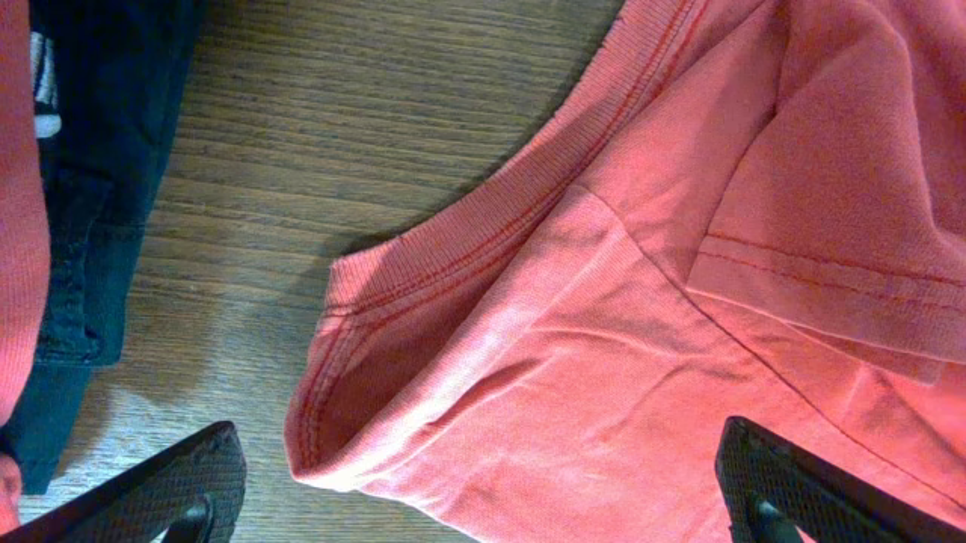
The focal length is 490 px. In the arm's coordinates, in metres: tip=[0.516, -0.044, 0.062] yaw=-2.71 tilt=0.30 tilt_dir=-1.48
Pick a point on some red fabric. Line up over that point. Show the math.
Red fabric: at (24, 243)
Where the gripper would land: (462, 352)
Error right in the image ~ -0.093 m
Error up in the image ~ 0.038 m
Image right, in the arm's axes = (cos(yaw), sin(yaw)) = (cos(-2.71), sin(-2.71)) = (-0.908, -0.418)
Image up, in the arm's axes = (-sin(yaw), cos(yaw)) = (0.418, -0.908)
Move = error right * image right + error up * image up = -0.093 * (-0.908, -0.418) + 0.038 * (0.418, -0.908) = (0.100, 0.004) m
Target = tip + move = (0.516, -0.044) + (0.100, 0.004) = (0.616, -0.040) m
Distance to move = sqrt(0.100**2 + 0.004**2) = 0.100 m
Lined up already (within 0.02 m)? 0.100 >= 0.02, so no
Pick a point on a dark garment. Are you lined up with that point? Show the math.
Dark garment: at (123, 38)
Where the gripper would land: (462, 352)
Error right in the image ~ -0.080 m
Error up in the image ~ 0.083 m
Image right, in the arm's axes = (cos(yaw), sin(yaw)) = (cos(-2.71), sin(-2.71)) = (-0.908, -0.418)
Image up, in the arm's axes = (-sin(yaw), cos(yaw)) = (0.418, -0.908)
Move = error right * image right + error up * image up = -0.080 * (-0.908, -0.418) + 0.083 * (0.418, -0.908) = (0.107, -0.042) m
Target = tip + move = (0.516, -0.044) + (0.107, -0.042) = (0.623, -0.086) m
Distance to move = sqrt(0.107**2 + (-0.042)**2) = 0.115 m
Lined up (within 0.02 m)? 0.115 >= 0.02, so no
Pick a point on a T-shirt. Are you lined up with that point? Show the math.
T-shirt: at (696, 270)
Where the gripper would land: (462, 352)
Error right in the image ~ 0.078 m
Error up in the image ~ 0.024 m
Image right, in the arm's axes = (cos(yaw), sin(yaw)) = (cos(-2.71), sin(-2.71)) = (-0.908, -0.418)
Image up, in the arm's axes = (-sin(yaw), cos(yaw)) = (0.418, -0.908)
Move = error right * image right + error up * image up = 0.078 * (-0.908, -0.418) + 0.024 * (0.418, -0.908) = (-0.061, -0.054) m
Target = tip + move = (0.516, -0.044) + (-0.061, -0.054) = (0.455, -0.098) m
Distance to move = sqrt((-0.061)**2 + (-0.054)**2) = 0.081 m
Lined up (within 0.02 m)? 0.081 >= 0.02, so no
